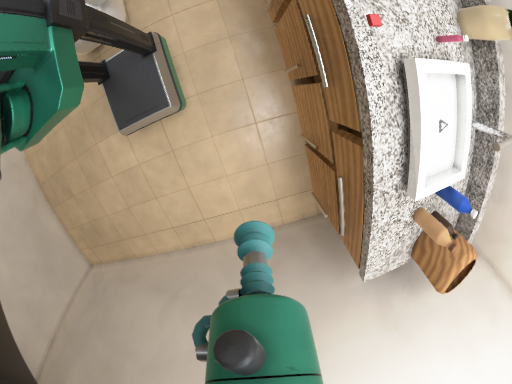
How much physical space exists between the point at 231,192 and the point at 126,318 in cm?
138.2

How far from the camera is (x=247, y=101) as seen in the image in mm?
1278

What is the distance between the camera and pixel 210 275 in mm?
1456

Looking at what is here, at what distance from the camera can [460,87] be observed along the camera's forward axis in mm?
370

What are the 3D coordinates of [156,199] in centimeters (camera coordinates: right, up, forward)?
(-83.4, -6.3, 156.9)

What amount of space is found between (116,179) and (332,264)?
181.3 cm

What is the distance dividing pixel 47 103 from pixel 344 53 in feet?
2.69

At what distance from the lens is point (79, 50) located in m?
0.76

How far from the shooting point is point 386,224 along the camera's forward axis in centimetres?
66.4

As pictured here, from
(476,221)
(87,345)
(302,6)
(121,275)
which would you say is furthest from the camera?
(121,275)

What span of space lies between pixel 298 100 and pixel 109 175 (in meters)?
1.60

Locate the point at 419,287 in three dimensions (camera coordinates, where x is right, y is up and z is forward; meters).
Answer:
(0.964, -0.563, 0.833)

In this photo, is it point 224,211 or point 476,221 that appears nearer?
point 476,221

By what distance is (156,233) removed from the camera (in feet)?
5.68

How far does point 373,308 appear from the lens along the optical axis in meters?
0.87

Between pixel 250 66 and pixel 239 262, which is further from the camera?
pixel 239 262

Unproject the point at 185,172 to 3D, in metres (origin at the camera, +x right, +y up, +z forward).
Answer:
(-0.536, 0.148, 1.481)

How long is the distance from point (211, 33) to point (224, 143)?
79.3 centimetres

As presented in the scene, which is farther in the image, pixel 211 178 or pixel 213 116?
pixel 211 178

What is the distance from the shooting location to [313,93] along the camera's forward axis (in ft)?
2.81

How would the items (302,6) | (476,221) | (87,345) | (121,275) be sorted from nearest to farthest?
1. (302,6)
2. (476,221)
3. (87,345)
4. (121,275)

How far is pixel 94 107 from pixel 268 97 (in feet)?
4.48

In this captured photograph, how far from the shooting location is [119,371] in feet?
2.49
